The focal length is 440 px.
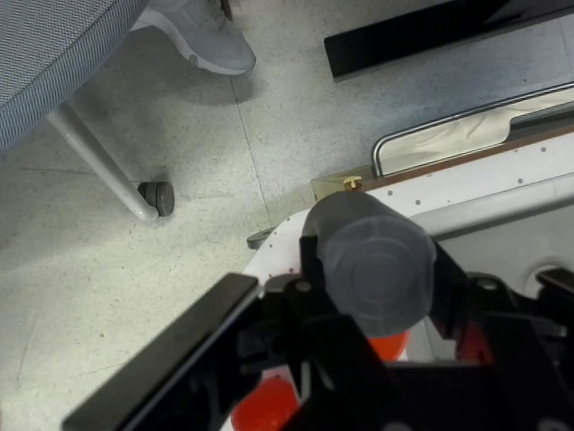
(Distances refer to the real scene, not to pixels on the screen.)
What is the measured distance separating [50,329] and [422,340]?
32.44 inches

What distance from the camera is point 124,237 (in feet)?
2.775

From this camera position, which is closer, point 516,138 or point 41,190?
point 516,138

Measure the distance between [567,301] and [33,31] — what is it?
0.406 metres

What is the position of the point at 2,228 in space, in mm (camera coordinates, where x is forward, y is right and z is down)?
(858, -546, 26)

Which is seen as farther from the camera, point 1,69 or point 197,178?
point 197,178

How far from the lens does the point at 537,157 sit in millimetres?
254

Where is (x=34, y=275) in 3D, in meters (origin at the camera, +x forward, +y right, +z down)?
(0.860, -0.486, 0.116)

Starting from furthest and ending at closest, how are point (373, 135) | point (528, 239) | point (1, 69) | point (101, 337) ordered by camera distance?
point (101, 337)
point (373, 135)
point (1, 69)
point (528, 239)

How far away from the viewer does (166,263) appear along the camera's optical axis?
844 millimetres

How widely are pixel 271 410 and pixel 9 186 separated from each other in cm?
81.7

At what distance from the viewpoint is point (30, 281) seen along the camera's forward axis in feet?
2.827

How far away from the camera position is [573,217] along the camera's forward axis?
1.053ft

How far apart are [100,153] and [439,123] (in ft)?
1.746

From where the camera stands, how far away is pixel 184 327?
103 millimetres

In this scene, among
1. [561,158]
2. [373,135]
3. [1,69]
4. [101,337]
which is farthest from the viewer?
[101,337]

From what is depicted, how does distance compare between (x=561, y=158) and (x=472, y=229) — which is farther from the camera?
(x=472, y=229)

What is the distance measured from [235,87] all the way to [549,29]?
58.2 centimetres

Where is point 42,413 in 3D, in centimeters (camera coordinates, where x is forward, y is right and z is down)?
(87.9, -48.1, 39.0)

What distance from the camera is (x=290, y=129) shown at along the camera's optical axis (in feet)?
2.674

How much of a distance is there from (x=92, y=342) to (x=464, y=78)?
864 millimetres

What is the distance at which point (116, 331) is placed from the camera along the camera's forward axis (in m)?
0.860

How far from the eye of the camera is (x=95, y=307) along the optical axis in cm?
85.8
